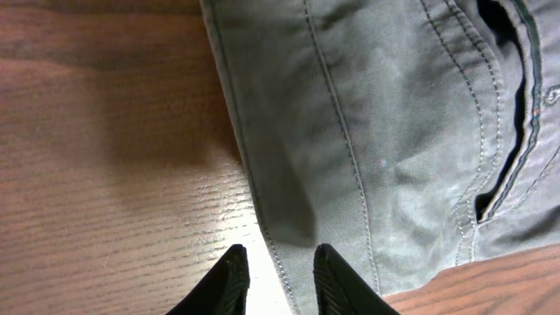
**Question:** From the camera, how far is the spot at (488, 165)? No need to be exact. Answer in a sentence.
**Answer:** It's 0.13 m away.

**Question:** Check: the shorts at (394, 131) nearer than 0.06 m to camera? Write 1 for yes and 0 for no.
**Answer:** 0

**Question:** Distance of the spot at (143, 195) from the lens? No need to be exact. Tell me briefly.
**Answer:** 0.12 m.

